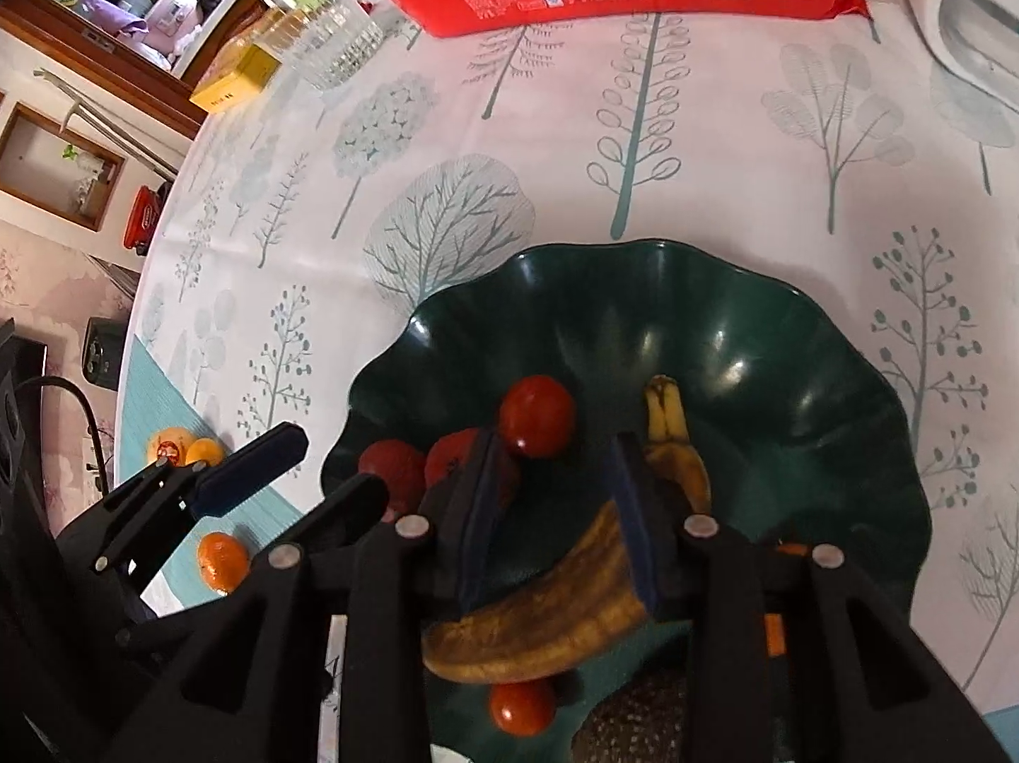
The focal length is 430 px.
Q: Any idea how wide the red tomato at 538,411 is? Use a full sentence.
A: The span of the red tomato at 538,411 from edge to edge is 1.0 inches.
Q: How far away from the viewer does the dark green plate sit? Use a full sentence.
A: The distance from the camera to the dark green plate is 4.9 inches.
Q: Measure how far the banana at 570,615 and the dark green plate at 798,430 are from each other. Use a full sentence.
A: The segment joining the banana at 570,615 and the dark green plate at 798,430 has a length of 3.7 inches.
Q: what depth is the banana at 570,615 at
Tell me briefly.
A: The banana at 570,615 sits 4.3 inches from the camera.
